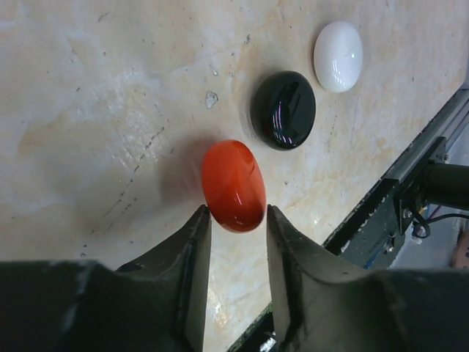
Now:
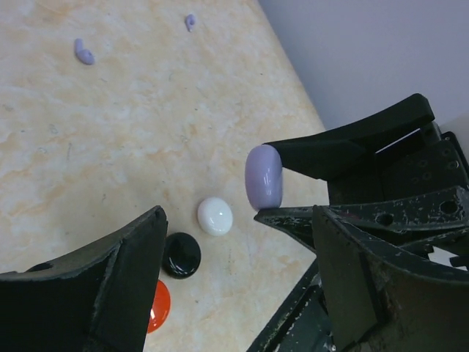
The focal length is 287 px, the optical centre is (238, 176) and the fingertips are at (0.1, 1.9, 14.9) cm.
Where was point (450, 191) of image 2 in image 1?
out of view
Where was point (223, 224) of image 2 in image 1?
[350, 74]
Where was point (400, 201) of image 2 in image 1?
out of view
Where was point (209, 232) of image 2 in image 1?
[323, 83]
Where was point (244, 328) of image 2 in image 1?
[324, 221]
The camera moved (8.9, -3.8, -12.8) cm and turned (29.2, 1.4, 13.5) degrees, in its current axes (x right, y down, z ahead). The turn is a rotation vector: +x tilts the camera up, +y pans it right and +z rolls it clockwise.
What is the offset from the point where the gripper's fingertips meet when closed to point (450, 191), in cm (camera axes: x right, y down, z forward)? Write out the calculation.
Same point in image 1: out of view, so can't triangulate
Depth by eye: about 15.7 cm
Right of the camera: about 11.8 cm
Down from the camera: about 0.8 cm
Offset = (right, down, depth) - fingertips = (11.8, 0.8, 15.7) - (0.1, 1.9, 14.9) = (11.7, -1.1, 0.8) cm
Between the fingers? no
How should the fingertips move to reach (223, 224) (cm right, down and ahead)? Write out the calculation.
Same point in image 1: (350, 74)
Lens distortion: small
Without the rotation = (350, 74) rotated by (-29.2, -1.4, -13.5) degrees = (327, 203)
Parallax in x = 327 - 223 = 104 px
Pixels from centre = 327 - 238 = 89 px
Depth = (focal length * move right - pixels from centre * move ahead) / parallax = (287 * 8.9 - 89 * (-12.8)) / 104 = (2554.3 - (-1139.2)) / 104 = 3693.5 / 104 = 35.5 cm
Right of the camera = (x - centre x) * depth / focal length = (223 - 238) * 35.5 / 287 = -1.9 cm
Down from the camera = (y - centre y) * depth / focal length = (224 - 176) * 35.5 / 287 = 5.9 cm
Offset = (right, down, depth) - fingertips = (-1.9, 5.9, 35.5) - (0.1, 1.9, 14.9) = (-2.0, 4.0, 20.6) cm
Between the fingers? no
